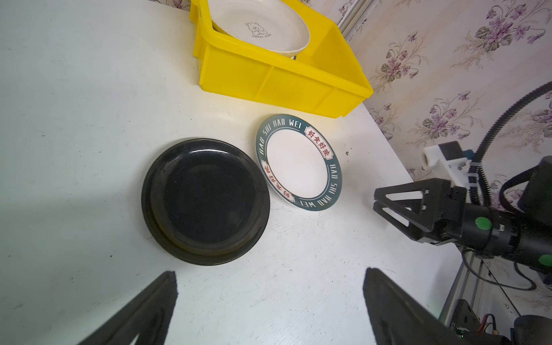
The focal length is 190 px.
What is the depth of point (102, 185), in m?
0.203
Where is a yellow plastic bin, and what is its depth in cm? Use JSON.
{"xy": [320, 84], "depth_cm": 36.5}
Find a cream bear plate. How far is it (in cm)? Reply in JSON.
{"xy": [263, 23], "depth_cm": 38.8}
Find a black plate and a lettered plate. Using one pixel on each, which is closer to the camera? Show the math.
Black plate: pixel (205, 199), depth ≈ 24.1 cm
Lettered plate: pixel (296, 155), depth ≈ 35.7 cm
Compare the depths: 24.1 < 35.7
Closer: black plate
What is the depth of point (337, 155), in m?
0.429
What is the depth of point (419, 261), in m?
0.401
